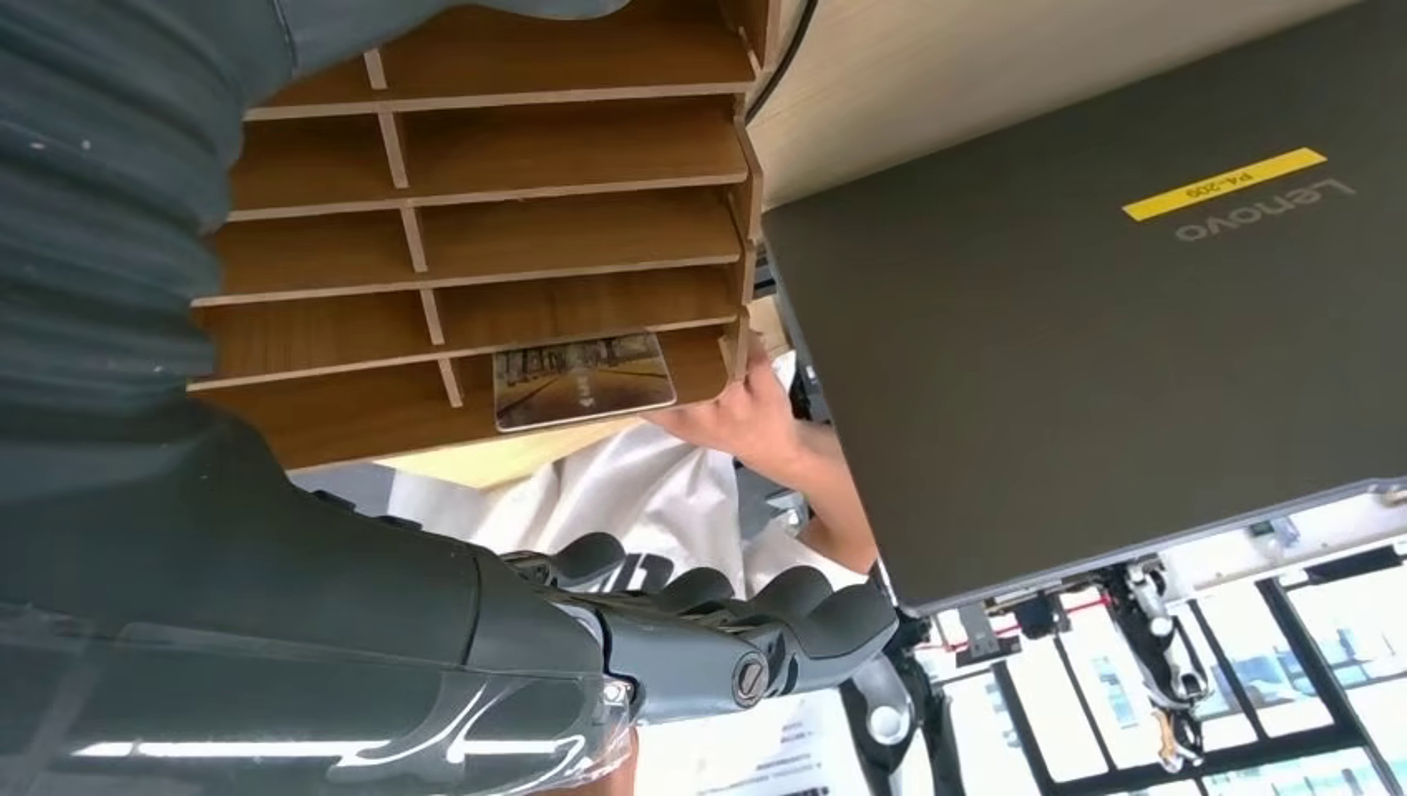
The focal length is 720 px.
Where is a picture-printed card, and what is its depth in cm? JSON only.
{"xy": [586, 378], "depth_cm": 22.7}
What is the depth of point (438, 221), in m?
0.222
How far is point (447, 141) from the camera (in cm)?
20.4
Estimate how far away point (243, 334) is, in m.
0.224
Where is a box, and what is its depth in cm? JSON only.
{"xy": [500, 184], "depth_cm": 20.0}
